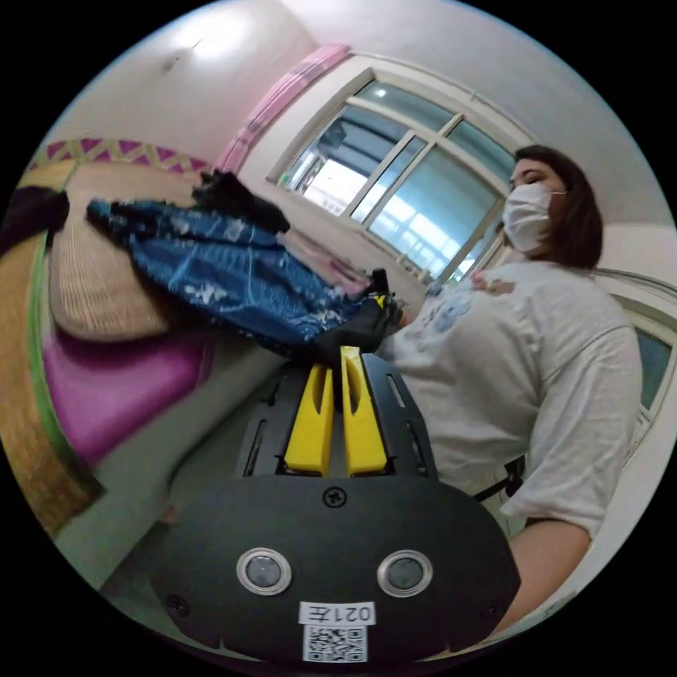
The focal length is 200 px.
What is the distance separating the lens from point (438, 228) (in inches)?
61.81

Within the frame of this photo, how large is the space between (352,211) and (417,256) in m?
0.755

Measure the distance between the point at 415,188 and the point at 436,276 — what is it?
870 mm

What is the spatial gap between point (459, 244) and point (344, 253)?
1.106 m

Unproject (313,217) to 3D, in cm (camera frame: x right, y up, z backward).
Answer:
(-23.1, 112.3, -164.8)

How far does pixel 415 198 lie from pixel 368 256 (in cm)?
76.1

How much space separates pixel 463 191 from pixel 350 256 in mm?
1314

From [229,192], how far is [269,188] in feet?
4.475

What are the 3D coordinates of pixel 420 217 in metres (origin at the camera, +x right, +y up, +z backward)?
(0.765, 1.132, -1.580)

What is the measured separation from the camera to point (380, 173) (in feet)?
4.889

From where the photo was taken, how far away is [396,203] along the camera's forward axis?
1.582 meters

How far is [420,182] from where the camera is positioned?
1452 mm

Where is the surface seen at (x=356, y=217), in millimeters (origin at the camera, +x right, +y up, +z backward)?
(174, 1156, -1713)

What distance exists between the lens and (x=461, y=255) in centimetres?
156.2

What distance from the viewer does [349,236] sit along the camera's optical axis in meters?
1.648

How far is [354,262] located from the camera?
5.548ft

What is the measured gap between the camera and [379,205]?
161.7cm

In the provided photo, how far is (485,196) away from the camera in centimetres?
130.8
